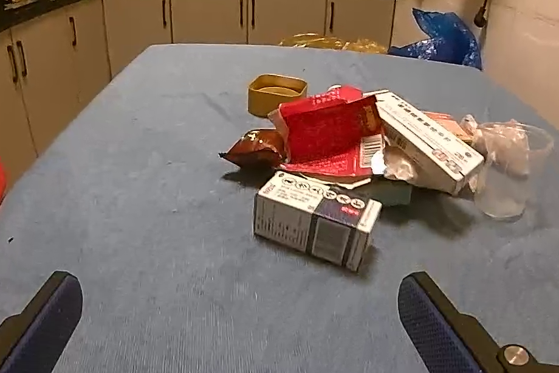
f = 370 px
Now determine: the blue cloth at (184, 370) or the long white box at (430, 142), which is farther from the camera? The long white box lies farther out.
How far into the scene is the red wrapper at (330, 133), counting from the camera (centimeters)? Approximately 28.9 centimeters.
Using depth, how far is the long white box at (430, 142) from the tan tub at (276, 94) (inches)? Straight line: 8.7 inches.
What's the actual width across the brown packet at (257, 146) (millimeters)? Just about 32 millimeters.
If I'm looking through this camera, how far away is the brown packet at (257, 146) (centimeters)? It's roughly 29.6 centimeters from the lens.
